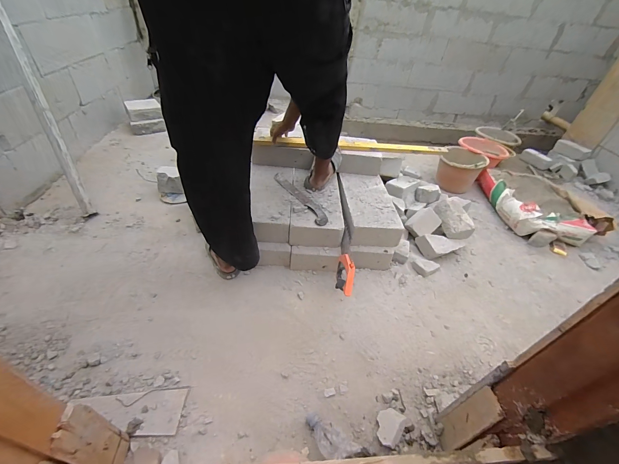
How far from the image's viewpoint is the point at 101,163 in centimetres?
166.2

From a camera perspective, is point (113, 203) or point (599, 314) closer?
point (599, 314)

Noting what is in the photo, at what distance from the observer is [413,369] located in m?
0.889

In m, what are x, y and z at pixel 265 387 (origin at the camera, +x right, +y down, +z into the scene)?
(-0.125, 0.442, 0.801)

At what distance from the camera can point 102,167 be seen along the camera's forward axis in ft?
5.343

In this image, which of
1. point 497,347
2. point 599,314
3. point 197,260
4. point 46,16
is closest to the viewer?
point 599,314

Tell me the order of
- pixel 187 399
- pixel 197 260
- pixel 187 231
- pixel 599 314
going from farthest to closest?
1. pixel 187 231
2. pixel 197 260
3. pixel 187 399
4. pixel 599 314

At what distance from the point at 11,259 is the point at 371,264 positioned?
1.405 metres

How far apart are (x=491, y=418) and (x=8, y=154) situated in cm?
196.9

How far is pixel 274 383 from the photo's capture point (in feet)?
2.665

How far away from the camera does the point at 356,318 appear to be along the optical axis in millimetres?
1008

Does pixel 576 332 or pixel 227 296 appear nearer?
pixel 576 332

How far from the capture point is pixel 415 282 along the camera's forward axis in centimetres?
115.7

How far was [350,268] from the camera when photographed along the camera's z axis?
97.5 centimetres

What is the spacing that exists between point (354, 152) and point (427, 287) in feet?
2.273

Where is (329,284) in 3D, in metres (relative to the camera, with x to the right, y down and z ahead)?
(0.081, 0.214, 1.134)

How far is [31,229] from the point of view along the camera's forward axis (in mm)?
1195

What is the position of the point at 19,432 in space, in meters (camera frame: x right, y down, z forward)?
(-0.413, 0.286, 0.401)

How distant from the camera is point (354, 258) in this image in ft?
3.728

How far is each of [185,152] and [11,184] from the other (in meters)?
1.264

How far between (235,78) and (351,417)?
2.858 ft

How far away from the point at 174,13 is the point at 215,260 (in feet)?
2.753

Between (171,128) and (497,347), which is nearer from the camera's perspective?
(171,128)
